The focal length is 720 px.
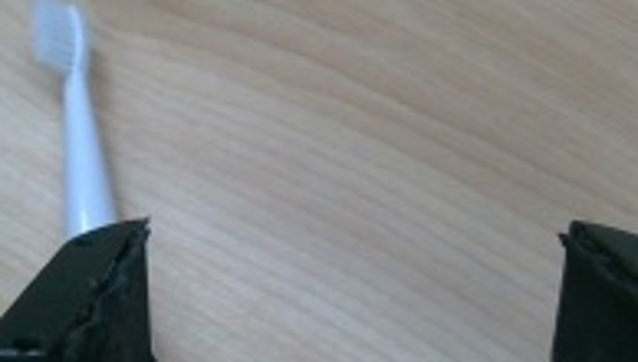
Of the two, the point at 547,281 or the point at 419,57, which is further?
the point at 419,57

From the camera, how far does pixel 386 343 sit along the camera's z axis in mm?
187

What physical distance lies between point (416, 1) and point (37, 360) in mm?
194

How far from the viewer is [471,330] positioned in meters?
0.190

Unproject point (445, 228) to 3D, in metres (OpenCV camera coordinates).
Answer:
(0.035, 0.014, 0.202)

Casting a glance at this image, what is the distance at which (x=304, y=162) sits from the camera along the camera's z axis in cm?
20.8

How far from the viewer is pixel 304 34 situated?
0.227 meters

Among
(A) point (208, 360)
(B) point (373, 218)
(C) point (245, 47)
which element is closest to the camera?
(A) point (208, 360)

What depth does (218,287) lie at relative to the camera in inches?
7.50

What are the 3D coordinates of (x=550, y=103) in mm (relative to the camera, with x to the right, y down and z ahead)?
(70, -23, 222)

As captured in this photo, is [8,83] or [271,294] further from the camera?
[8,83]

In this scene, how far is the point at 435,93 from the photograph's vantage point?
22.1 cm

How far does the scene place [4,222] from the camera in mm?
194

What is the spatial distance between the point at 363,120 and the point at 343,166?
0.055 ft

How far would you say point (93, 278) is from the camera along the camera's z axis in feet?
0.272

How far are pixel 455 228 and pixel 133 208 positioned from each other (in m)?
0.090

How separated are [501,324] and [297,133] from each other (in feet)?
0.258

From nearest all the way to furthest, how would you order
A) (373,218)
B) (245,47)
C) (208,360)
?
(208,360)
(373,218)
(245,47)

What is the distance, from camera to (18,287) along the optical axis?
0.187 meters

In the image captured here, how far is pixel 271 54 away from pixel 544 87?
0.085m

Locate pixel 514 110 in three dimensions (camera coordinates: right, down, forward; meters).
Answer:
(0.059, -0.021, 0.220)

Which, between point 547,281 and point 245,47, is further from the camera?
point 245,47
